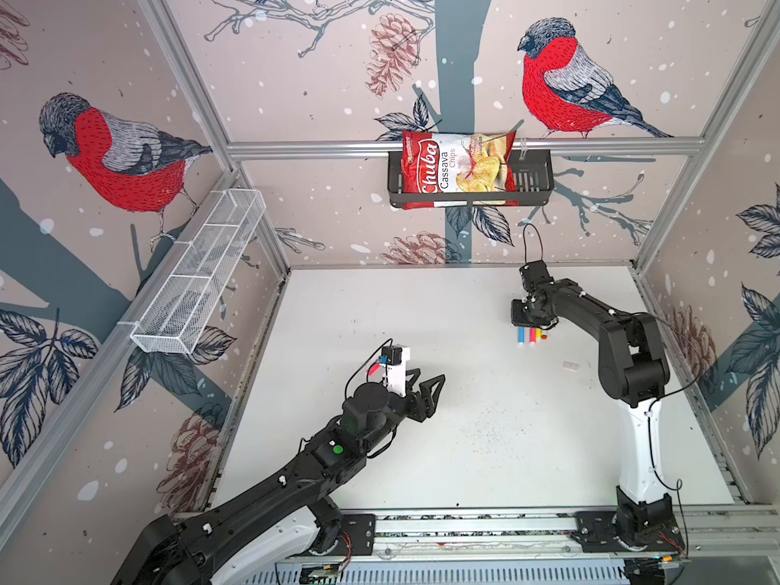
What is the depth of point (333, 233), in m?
1.18
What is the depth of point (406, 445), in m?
0.87
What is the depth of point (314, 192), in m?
1.08
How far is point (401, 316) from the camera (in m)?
1.11
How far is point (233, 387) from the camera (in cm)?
99.6
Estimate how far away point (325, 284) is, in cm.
120.3
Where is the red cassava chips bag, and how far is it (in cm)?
(443, 171), 89.6 cm
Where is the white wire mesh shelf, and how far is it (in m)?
(211, 247), 0.848 m
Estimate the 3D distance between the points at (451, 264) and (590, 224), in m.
0.46
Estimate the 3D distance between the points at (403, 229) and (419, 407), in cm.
65.7
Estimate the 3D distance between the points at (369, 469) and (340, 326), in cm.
41.9
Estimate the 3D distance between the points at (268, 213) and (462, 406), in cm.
79.4
